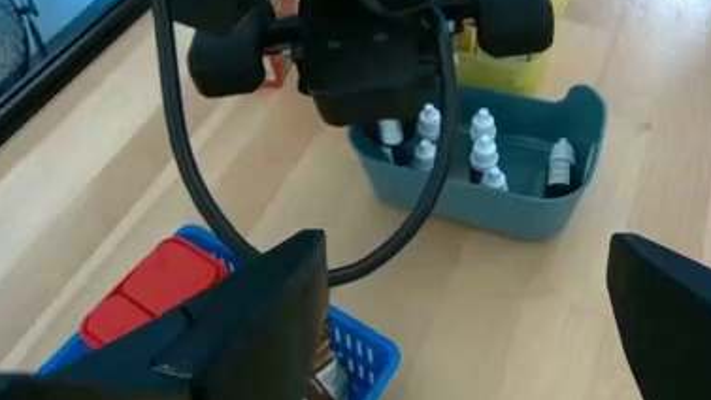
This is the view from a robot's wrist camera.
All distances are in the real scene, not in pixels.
How distant is pixel column 291, row 393 from pixel column 334, row 117?
19.4 centimetres
ok so pixel column 236, row 127 and pixel column 334, row 117, which one is further away from the camera in this shot
Pixel column 236, row 127
Pixel column 402, row 70 is how far from the camera?
25.3 centimetres
How far is pixel column 40, row 117 from pixel column 694, row 295?
55.2 centimetres
which is nearer, pixel column 694, row 295 or pixel column 621, row 153
Pixel column 694, row 295
